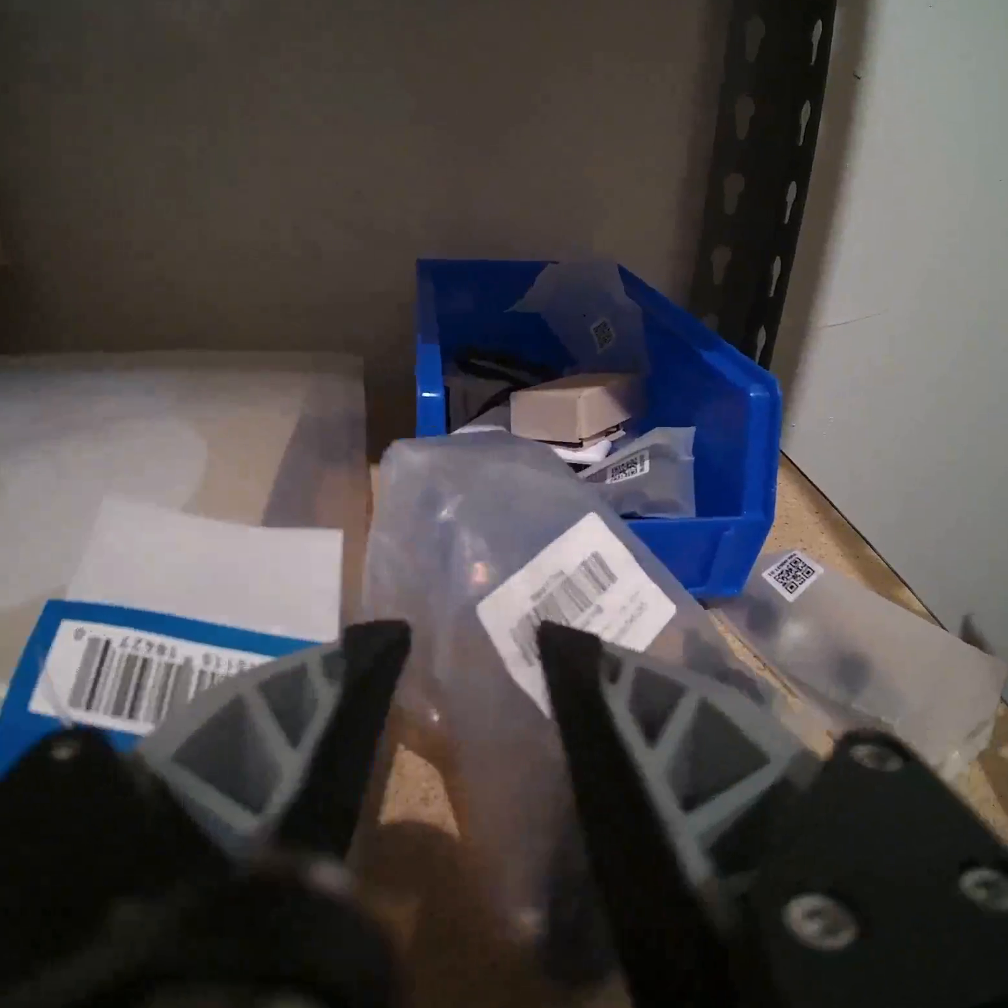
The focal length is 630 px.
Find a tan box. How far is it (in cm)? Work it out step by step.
Position in the image: (573, 408)
Opposite edges: (510, 414), (643, 402)
Size in pixels = √((643 − 510)² + (414 − 402)²) = 134 px
Actual size ≈ 5.5 cm
Depth = focal length × actual size ÷ size in pixels = 630 × 5.5 ÷ 134 = 25.9 cm
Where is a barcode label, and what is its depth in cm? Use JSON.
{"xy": [793, 570], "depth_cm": 18.8}
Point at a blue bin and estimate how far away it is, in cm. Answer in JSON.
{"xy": [707, 386], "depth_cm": 20.6}
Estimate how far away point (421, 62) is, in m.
0.298
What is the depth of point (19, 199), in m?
0.317
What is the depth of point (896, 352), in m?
0.384
